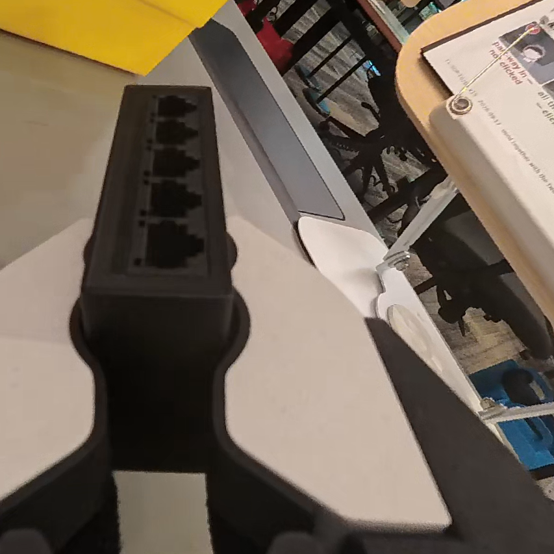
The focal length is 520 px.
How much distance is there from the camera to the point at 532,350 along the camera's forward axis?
162.7 centimetres

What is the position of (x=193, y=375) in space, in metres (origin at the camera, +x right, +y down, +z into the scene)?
(-0.015, 0.017, 0.089)

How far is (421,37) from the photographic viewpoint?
0.359 metres

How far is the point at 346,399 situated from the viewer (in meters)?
0.082

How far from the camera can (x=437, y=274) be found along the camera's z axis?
1695mm

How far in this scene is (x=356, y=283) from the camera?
0.433 metres

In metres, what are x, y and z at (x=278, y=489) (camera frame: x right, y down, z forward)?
(-0.001, 0.027, 0.068)

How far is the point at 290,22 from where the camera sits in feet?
9.742

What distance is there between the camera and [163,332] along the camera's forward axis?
8.3 cm

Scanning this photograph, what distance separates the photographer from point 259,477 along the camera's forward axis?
6.9 centimetres

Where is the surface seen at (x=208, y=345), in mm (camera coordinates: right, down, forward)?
(-12, 11, 86)

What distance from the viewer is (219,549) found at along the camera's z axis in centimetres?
18.5
